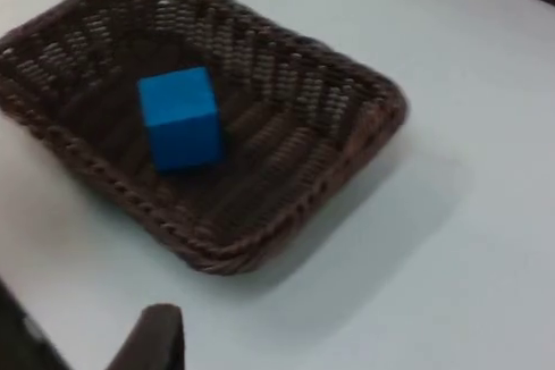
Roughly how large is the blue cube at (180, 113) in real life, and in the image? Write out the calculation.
Physical span ≈ 7.0 cm
Edge pixels: (172, 71), (191, 166)
Apparent span = √((191 − 172)² + (166 − 71)²) = 97 px
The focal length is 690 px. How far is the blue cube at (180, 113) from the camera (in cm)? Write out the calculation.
Distance = focal length × physical span / apparent span = 690 × 7.0 / 97 = 49.8 cm
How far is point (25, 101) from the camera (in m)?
0.54
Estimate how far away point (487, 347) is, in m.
0.41
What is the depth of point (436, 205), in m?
0.48
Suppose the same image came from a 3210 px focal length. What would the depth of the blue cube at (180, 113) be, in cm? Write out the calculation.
Distance = focal length × physical span / apparent span = 3210 × 7.0 / 97 = 231.6 cm
